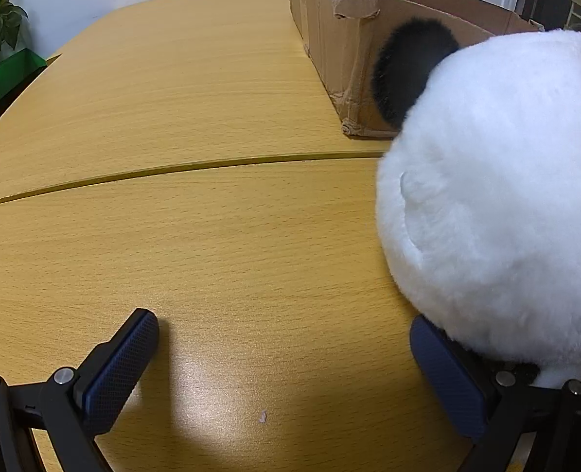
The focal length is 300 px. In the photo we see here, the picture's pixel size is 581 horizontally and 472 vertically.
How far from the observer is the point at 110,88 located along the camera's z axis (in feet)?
0.783

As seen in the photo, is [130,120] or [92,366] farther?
[130,120]

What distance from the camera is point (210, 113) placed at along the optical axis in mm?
203

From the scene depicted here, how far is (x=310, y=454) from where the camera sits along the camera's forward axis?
0.293 ft

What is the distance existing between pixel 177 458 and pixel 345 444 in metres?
0.064

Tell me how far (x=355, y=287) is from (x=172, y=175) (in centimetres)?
12.0

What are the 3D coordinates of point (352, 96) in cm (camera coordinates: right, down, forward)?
(3.6, -7.9, 15.6)

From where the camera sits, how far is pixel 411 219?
0.091 meters

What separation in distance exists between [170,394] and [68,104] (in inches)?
11.93

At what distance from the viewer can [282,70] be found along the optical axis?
244 millimetres

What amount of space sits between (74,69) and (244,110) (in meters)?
0.315

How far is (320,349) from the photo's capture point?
0.373ft

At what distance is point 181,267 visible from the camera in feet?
0.436

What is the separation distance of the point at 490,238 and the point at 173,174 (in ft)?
0.535

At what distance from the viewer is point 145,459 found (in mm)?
82

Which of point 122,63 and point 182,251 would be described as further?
point 122,63

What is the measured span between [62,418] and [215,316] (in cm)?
7.9

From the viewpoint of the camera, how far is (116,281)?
127mm

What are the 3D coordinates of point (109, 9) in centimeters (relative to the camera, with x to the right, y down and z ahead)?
(-45.9, -57.3, 49.3)

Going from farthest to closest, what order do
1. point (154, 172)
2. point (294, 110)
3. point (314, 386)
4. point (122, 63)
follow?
point (122, 63) → point (294, 110) → point (154, 172) → point (314, 386)

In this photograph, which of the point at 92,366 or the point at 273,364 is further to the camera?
the point at 273,364

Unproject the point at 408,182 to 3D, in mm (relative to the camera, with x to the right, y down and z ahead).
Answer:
(37, -17, 89)

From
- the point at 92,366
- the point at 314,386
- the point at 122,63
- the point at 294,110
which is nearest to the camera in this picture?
the point at 92,366
